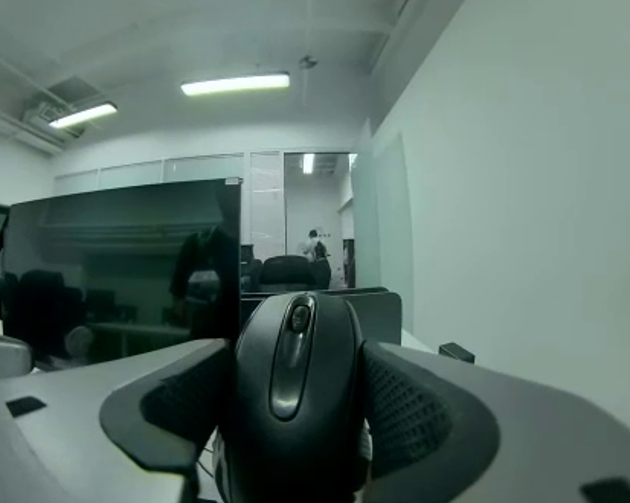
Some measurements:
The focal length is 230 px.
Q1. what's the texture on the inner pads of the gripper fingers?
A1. The inner pads have a dark, bumpy grid-like texture.

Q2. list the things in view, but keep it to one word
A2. Mouse, monitor, gripper, chair, person, lights, wall.

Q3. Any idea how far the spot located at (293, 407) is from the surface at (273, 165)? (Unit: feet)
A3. Around 11.0 ft

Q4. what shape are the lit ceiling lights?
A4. long thin bars

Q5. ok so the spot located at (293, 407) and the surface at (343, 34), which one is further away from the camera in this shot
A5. The surface at (343, 34)

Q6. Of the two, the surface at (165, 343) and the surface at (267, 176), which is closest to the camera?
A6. The surface at (165, 343)

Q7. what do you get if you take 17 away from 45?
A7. 45 minus 17 is 28.

